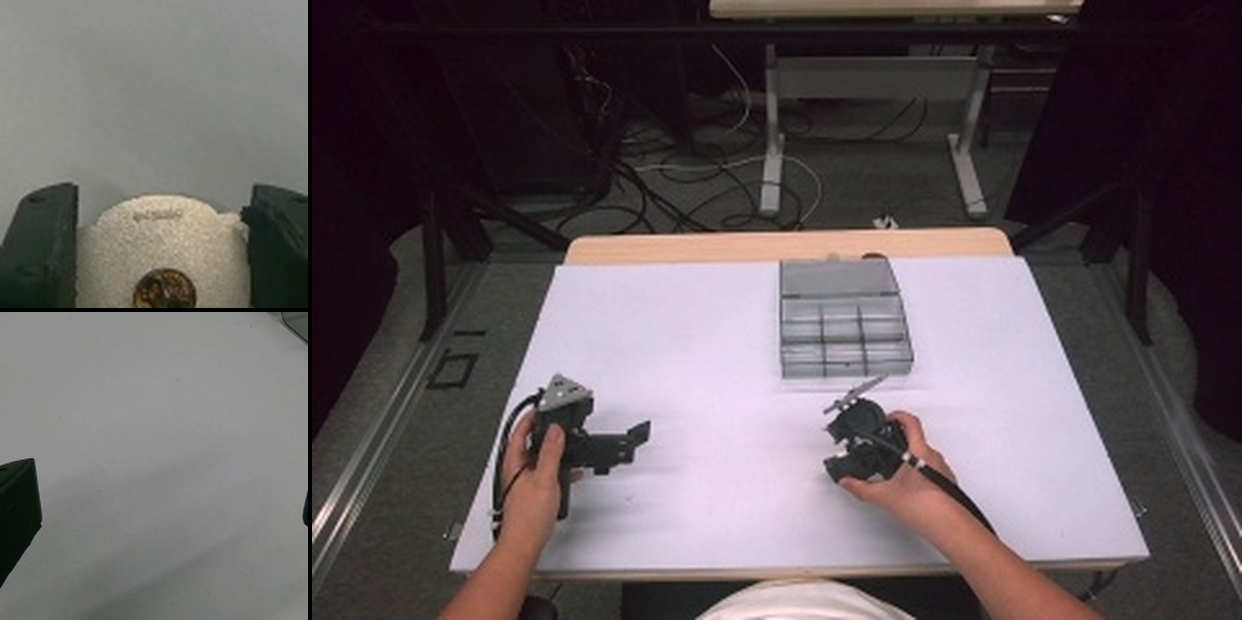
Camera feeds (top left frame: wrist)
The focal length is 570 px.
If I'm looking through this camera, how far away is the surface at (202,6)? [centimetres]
Approximately 14.7 cm.
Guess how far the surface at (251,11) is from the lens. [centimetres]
Approximately 14.7 cm.
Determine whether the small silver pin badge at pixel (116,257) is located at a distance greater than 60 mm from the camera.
Yes.
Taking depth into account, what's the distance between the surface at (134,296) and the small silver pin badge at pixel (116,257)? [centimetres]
Approximately 0.8 cm.
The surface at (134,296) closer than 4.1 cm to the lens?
No.
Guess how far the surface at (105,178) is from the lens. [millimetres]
Approximately 138 mm.
